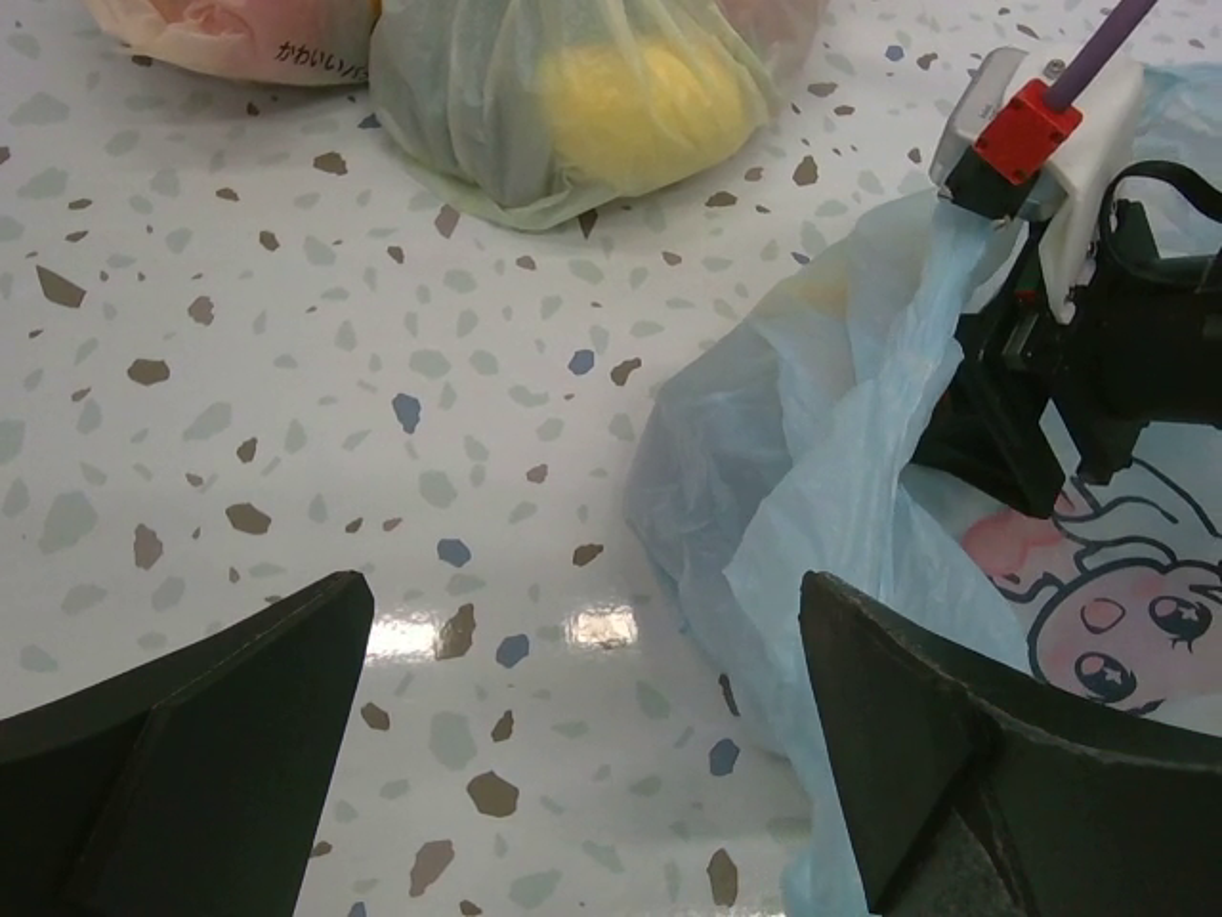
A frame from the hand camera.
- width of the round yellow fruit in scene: 6.5 centimeters
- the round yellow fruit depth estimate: 33.4 centimeters
